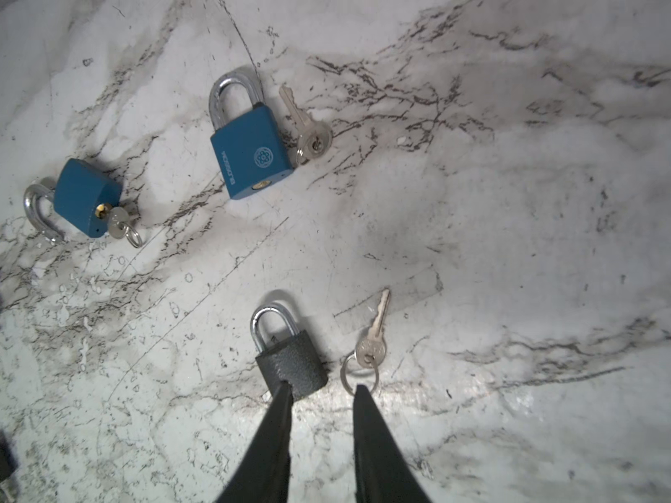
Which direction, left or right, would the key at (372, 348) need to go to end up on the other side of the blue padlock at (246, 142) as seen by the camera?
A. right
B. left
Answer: B
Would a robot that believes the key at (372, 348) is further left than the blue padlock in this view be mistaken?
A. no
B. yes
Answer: B
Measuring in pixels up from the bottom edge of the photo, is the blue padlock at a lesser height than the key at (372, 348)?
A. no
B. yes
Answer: A
